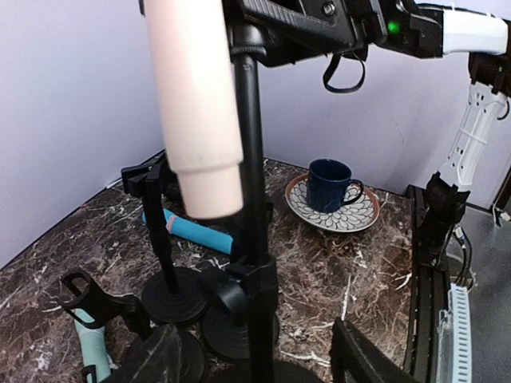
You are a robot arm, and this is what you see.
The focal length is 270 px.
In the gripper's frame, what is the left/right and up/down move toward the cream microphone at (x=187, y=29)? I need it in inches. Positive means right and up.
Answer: [-1.0, 4.2]
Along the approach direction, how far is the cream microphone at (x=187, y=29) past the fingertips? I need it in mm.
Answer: 41
